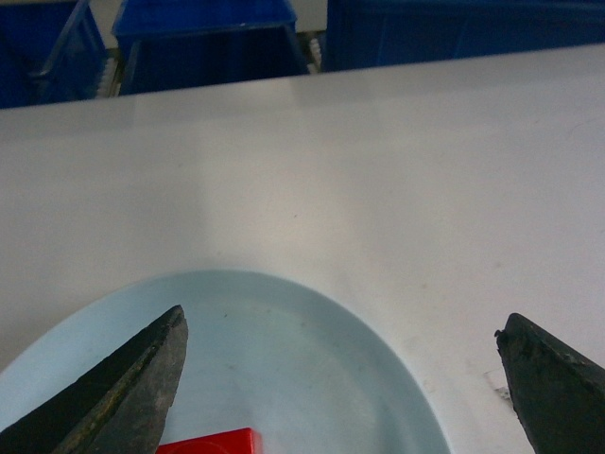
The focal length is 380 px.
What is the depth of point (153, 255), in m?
0.20
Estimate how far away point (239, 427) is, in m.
0.15
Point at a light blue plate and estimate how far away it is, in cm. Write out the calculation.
Position in the image: (284, 360)
Endpoints: (223, 430), (237, 271)
Span in pixels = √((237 − 223)² + (430 − 271)²) = 160 px
Real span ≈ 6.6 cm
Distance = focal length × real span ÷ span in pixels = 380 × 6.6 ÷ 160 = 15.7 cm
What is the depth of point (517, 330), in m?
0.09
